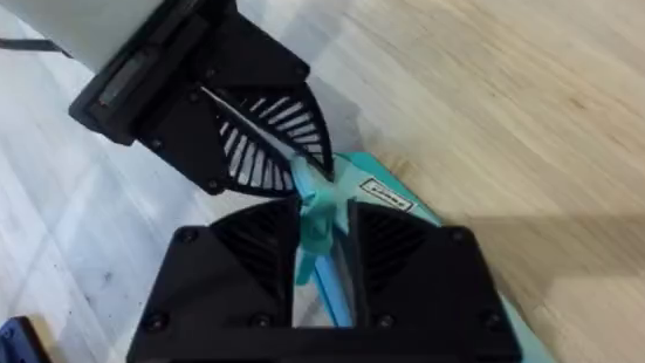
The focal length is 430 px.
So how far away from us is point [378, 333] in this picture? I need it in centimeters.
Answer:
about 10.2 cm
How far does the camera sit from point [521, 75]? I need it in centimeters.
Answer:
about 28.5 cm
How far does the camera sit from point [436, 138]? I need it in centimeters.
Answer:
about 29.6 cm
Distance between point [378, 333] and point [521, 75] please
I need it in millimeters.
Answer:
about 243 mm
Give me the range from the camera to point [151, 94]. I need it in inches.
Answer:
about 8.0 in
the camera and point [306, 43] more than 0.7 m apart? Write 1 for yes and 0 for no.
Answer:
0
